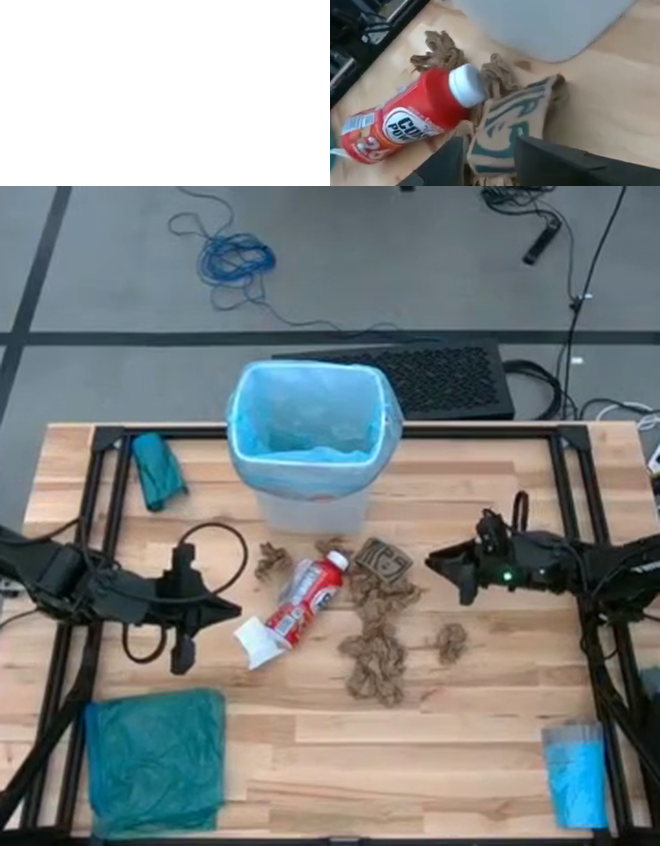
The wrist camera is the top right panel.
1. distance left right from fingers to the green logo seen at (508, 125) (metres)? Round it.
Right: 0.02 m
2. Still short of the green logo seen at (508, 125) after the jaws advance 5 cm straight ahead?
Yep
